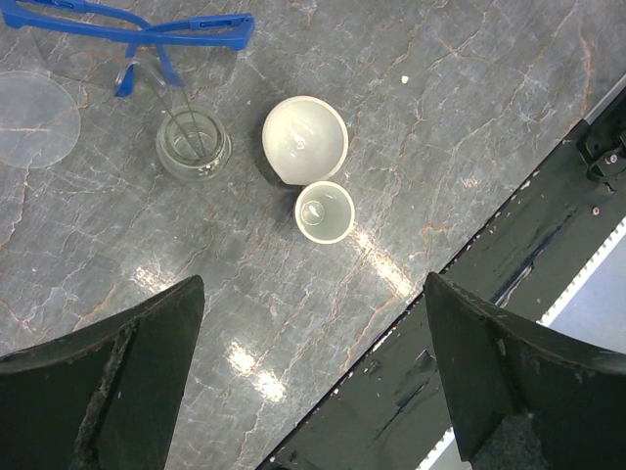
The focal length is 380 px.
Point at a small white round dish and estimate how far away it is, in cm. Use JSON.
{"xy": [305, 132], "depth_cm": 29.2}
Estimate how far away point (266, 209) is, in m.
0.30
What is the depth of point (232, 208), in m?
0.30
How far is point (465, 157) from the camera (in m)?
0.35
